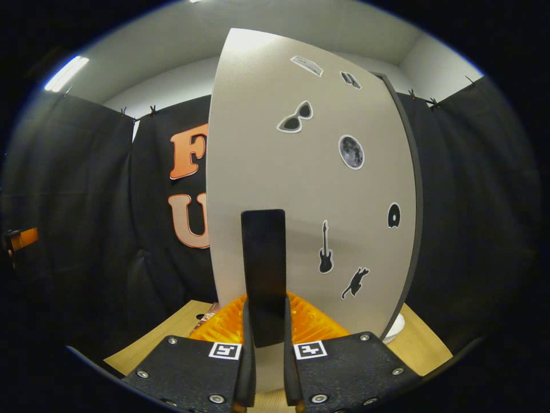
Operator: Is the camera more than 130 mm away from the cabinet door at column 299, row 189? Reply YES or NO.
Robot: YES
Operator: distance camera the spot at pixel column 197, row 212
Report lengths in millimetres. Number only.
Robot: 743
